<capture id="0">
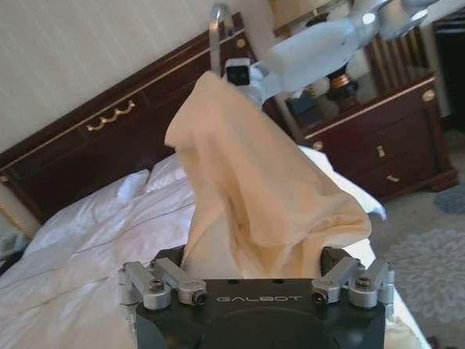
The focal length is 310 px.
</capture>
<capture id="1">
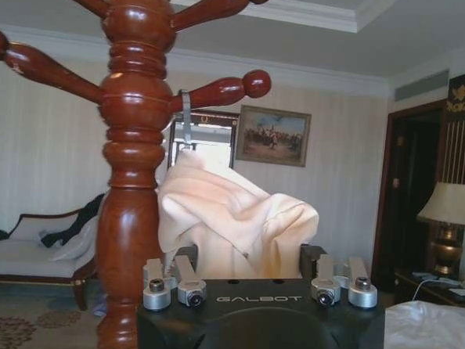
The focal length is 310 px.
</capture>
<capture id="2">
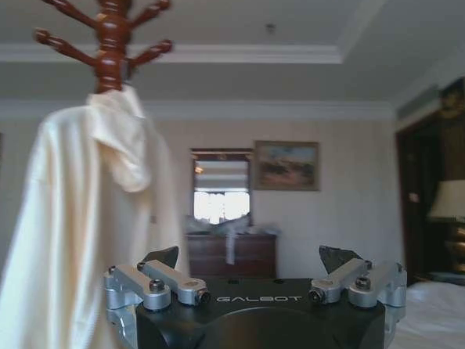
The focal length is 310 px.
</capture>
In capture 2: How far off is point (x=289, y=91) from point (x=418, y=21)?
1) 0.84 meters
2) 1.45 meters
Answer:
2) 1.45 meters
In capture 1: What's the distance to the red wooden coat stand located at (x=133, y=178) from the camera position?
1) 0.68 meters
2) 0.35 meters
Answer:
2) 0.35 meters
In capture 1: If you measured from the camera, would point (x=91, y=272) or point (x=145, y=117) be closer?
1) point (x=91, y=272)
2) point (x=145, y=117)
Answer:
2) point (x=145, y=117)
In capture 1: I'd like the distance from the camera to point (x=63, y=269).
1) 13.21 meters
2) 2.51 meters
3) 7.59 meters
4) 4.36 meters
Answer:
2) 2.51 meters
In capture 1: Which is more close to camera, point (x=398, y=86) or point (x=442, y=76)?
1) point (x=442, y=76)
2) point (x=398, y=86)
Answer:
1) point (x=442, y=76)
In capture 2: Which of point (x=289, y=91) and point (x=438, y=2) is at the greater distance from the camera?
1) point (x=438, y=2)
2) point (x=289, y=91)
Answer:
2) point (x=289, y=91)
